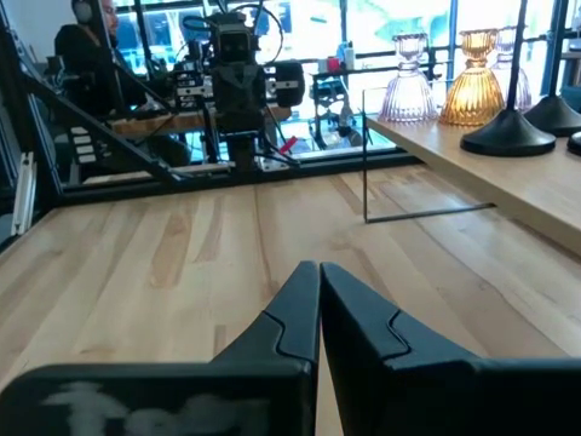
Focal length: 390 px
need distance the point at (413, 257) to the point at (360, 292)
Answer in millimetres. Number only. 392
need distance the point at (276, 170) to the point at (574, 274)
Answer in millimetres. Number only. 500
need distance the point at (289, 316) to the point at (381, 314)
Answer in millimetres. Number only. 17
